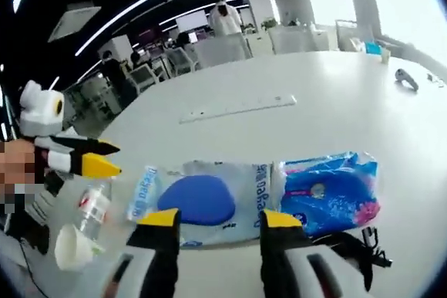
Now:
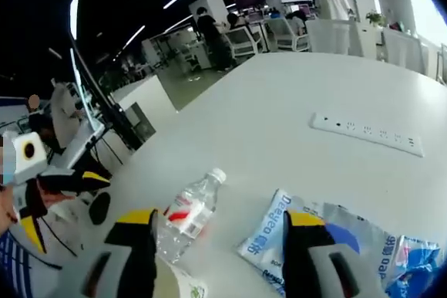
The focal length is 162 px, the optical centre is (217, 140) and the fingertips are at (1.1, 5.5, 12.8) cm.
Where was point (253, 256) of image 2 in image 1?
[137, 217]
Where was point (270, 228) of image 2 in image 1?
[144, 193]
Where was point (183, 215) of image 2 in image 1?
[85, 201]
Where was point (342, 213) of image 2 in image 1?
[200, 165]
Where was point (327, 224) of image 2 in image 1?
[187, 176]
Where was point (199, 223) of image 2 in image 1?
[100, 207]
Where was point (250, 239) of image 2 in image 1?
[131, 206]
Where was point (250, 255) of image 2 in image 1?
[136, 218]
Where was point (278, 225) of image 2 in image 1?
[151, 189]
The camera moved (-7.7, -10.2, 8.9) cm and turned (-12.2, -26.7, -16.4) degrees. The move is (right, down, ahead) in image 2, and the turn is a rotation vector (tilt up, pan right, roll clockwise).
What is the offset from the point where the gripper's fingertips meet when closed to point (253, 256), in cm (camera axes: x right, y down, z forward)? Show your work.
Match in image 1: (137, 217)
Lens distortion: too large to triangulate
Estimated depth: about 16.0 cm
Right of the camera: about 4.5 cm
Down from the camera: about 14.4 cm
From the fingertips = (right, down, depth) - fingertips = (4.5, 14.4, 16.0) - (1.1, 5.5, 12.8) = (3.4, 8.9, 3.2) cm
Between the fingers? no
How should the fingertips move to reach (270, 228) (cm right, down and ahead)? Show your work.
Match in image 1: (144, 193)
Lens distortion: too large to triangulate
Estimated depth: about 17.7 cm
Right of the camera: about 6.7 cm
Down from the camera: about 11.2 cm
From the fingertips = (right, down, depth) - fingertips = (6.7, 11.2, 17.7) - (1.1, 5.5, 12.8) = (5.6, 5.7, 4.9) cm
Between the fingers? no
